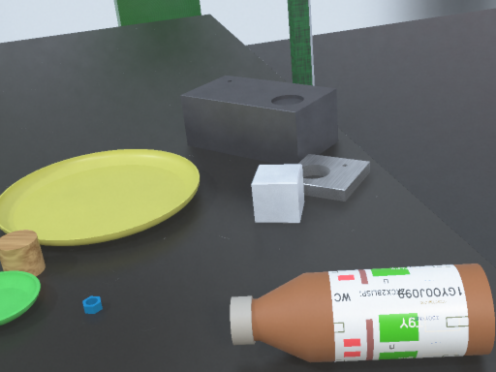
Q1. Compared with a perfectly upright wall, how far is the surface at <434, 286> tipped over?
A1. 68 degrees

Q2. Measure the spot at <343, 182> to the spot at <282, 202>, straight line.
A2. 0.078 m

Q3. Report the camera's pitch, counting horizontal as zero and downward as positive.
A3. 25 degrees

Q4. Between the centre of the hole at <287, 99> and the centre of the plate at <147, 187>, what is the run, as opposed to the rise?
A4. 0.214 m

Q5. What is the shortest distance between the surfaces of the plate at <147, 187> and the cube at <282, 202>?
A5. 0.063 m

